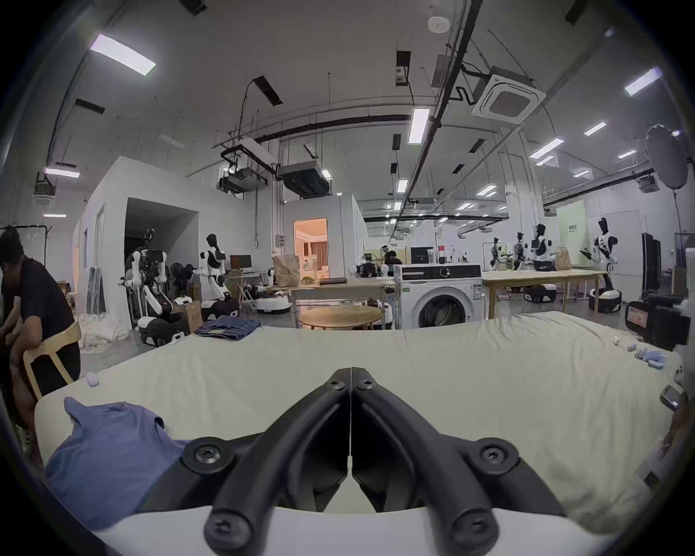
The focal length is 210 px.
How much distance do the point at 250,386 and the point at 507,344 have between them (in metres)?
0.82

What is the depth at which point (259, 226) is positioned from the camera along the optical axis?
583.7cm

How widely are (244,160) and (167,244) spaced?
10.412 feet

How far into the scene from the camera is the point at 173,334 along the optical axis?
1907 mm

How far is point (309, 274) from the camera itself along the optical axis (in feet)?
6.09

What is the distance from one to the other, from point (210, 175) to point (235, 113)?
1.90 metres

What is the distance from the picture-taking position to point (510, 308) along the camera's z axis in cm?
293.5

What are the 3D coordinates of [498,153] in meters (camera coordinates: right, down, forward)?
(5.115, -4.229, 4.883)

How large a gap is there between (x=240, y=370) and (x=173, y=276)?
453.6 cm

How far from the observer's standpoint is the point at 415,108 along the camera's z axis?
2556 millimetres

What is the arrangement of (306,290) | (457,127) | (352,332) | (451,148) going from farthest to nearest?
1. (451,148)
2. (457,127)
3. (306,290)
4. (352,332)

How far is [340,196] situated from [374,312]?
17.528 ft

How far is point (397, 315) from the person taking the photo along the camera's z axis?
1463mm

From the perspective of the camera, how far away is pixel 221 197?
467.8 cm

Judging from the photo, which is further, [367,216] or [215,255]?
[367,216]

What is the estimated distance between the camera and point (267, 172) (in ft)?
18.40

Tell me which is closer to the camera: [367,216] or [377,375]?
[377,375]

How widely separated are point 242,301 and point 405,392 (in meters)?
4.43

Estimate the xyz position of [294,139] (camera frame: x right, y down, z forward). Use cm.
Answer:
(-172.7, -448.3, 553.3)

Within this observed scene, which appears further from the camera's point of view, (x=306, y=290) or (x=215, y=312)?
(x=215, y=312)

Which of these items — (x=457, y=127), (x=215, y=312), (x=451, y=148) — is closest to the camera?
(x=215, y=312)

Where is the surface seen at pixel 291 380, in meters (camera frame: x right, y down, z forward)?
(-0.150, 0.271, 0.492)

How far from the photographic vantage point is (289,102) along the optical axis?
3971mm
